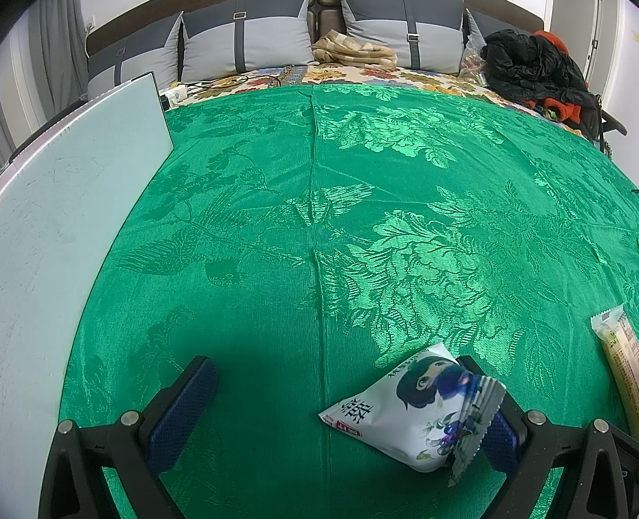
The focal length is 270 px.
What's the distance from my viewpoint to the spot at [372, 142]? Give it in centimetres. Answer in JSON. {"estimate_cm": 23.7}
Nearer to camera: the spot at [412, 169], or the spot at [506, 319]? Answer in JSON. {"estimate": "spot at [506, 319]"}
Does the spot at [231, 257] appear closer to the camera than the spot at [137, 377] in this picture? Answer in JSON. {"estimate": false}
The spot at [454, 454] closer than the spot at [459, 261]? Answer in JSON. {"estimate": true}
Q: distance between the spot at [137, 377] and the spot at [454, 454]? Give it in centimetres. Answer in JSON. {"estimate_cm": 14.2}
